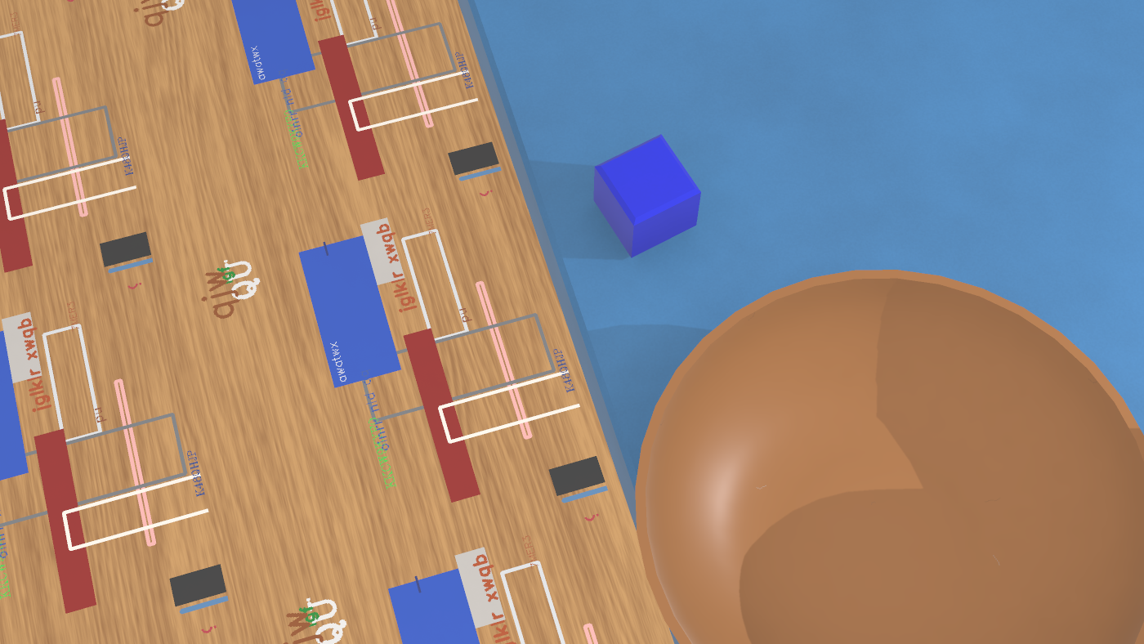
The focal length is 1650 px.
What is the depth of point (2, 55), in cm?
139.2
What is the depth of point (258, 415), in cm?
125.3
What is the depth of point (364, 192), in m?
1.336
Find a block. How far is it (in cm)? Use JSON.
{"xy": [646, 195], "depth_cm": 53.6}
